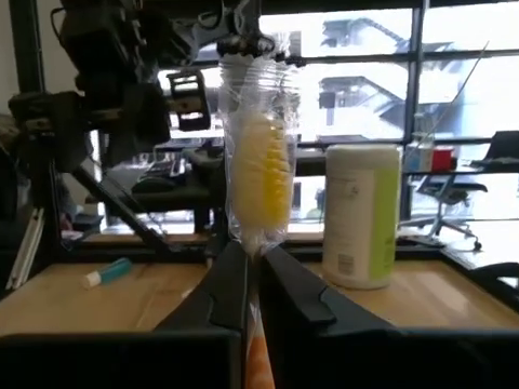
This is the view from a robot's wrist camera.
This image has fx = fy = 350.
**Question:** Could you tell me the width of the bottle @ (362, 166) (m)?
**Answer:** Maybe 0.104 metres.

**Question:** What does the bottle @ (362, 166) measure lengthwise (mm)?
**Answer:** Around 214 millimetres, longest side.

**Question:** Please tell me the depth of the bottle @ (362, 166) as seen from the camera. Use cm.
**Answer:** I'd say 49.8 centimetres.

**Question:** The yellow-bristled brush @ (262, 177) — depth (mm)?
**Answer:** It's roughly 108 millimetres from the lens.

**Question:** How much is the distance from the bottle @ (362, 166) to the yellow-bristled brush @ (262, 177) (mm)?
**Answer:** approx 434 millimetres

